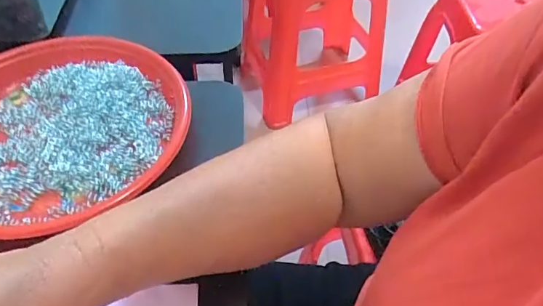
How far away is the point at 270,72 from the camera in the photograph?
1501 mm

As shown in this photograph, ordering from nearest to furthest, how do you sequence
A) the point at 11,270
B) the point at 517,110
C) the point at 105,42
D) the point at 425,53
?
the point at 11,270 < the point at 517,110 < the point at 105,42 < the point at 425,53

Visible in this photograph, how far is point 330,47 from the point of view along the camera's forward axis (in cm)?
191.1

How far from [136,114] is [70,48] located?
0.413 feet

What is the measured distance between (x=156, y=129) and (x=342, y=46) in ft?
5.49

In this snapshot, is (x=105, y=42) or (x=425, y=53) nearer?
(x=105, y=42)

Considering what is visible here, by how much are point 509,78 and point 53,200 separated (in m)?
0.33

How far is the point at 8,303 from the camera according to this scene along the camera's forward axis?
18.8cm

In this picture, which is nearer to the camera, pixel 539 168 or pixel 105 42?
pixel 539 168

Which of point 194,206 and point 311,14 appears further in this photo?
point 311,14

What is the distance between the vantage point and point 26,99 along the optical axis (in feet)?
1.41

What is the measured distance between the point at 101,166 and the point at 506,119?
29.9cm

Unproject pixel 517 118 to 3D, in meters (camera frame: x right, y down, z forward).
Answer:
(0.119, -0.017, 0.222)

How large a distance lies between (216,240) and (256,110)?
132.9cm

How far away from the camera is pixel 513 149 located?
0.23m

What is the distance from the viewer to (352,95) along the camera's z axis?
5.212 feet

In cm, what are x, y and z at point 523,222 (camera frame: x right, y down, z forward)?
(11.3, 3.1, 20.5)

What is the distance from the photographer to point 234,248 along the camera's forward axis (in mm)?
293

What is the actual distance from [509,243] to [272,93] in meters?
1.31

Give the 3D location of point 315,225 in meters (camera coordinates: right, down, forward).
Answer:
(0.031, 0.053, 0.325)

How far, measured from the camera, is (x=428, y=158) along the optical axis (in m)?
0.28

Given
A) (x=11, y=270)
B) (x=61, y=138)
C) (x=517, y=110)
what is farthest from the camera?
(x=61, y=138)

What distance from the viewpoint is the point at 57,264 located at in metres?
0.21
